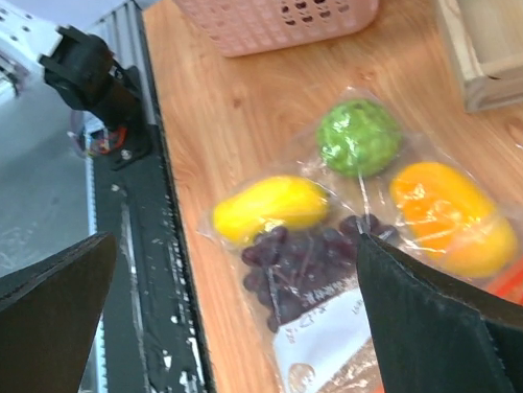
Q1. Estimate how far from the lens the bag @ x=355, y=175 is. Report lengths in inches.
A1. It's roughly 14.9 inches from the lens.

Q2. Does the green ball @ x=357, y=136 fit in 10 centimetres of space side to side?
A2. yes

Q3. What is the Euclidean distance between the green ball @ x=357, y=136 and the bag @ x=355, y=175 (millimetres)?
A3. It's about 36 millimetres.

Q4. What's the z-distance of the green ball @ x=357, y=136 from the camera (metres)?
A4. Approximately 0.365 metres.

